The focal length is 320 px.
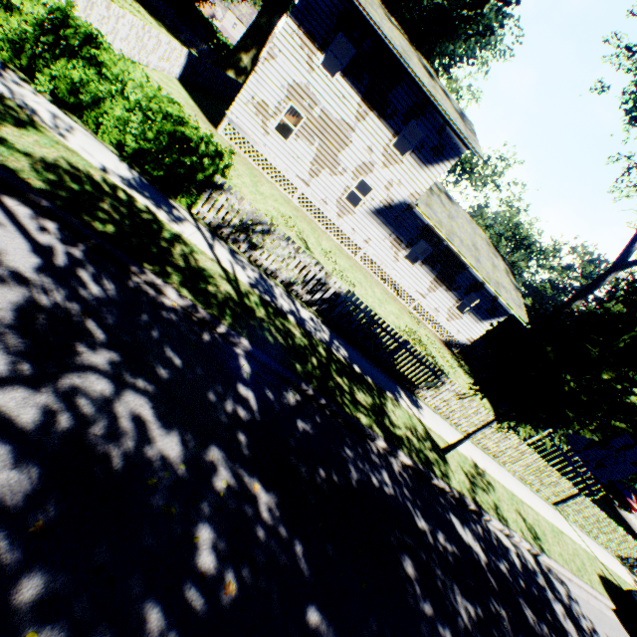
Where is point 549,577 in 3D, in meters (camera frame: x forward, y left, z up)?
(9.12, -6.62, -7.42)

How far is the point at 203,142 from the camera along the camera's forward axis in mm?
7473

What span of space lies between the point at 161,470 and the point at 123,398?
3.31 feet

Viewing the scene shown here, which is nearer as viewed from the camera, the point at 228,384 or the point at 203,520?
the point at 203,520

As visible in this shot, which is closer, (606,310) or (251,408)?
(251,408)

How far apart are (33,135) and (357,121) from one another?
46.0ft

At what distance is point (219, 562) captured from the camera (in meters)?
3.51

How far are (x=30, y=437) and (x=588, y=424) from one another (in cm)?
1090

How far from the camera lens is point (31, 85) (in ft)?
23.2

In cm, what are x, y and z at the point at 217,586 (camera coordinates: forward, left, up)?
(335, 106, -282)

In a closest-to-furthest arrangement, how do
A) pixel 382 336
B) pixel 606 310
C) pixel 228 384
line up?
pixel 228 384 < pixel 606 310 < pixel 382 336

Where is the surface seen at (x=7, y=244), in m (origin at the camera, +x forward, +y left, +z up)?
(4.27, 4.17, 0.99)

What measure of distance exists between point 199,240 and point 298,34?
1308cm

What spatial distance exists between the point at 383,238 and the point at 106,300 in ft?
53.4

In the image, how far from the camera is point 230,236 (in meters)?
8.82

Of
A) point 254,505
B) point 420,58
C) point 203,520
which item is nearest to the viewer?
point 203,520

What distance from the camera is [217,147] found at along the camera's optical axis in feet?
25.2

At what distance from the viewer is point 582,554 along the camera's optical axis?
12.2 meters

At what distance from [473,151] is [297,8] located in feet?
33.5

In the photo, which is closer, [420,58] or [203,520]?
[203,520]

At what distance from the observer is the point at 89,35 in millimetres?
6574

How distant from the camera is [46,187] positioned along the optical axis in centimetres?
530

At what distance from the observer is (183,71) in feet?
59.7
